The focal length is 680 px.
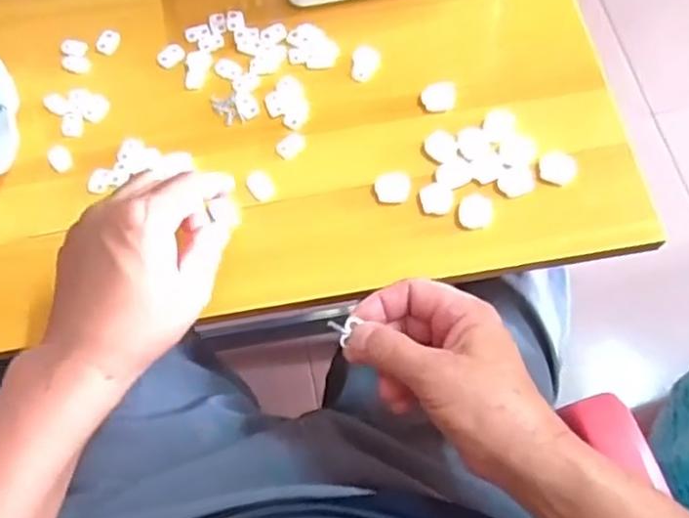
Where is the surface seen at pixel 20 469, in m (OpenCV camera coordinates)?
(-0.152, 0.098, 0.308)

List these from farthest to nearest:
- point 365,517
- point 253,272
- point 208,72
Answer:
point 208,72
point 253,272
point 365,517

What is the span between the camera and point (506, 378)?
34.9 cm

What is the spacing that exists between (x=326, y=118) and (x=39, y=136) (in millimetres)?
204

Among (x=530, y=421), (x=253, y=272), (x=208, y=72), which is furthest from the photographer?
(x=208, y=72)

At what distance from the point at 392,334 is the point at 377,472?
0.360ft

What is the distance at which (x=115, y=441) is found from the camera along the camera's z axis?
448 mm

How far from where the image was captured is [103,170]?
1.541ft

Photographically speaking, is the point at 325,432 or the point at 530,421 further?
the point at 325,432

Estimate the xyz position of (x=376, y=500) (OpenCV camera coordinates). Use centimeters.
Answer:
(1.9, 14.5, 40.1)

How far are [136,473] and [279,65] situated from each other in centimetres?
30.5

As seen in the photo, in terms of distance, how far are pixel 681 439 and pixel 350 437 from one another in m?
0.303

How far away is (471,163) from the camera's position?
46.4 centimetres

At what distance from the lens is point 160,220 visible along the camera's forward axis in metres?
0.360

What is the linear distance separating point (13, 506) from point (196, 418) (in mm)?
177

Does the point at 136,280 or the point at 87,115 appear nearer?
the point at 136,280

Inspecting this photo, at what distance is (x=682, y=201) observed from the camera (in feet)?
3.379

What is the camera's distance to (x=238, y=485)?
0.425 m

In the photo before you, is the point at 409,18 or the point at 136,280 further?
the point at 409,18

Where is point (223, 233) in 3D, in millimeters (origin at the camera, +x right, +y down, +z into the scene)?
(-73, -15, 409)

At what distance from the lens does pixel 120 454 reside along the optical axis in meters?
0.437

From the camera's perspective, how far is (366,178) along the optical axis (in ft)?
1.524

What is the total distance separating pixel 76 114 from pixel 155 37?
8.7cm
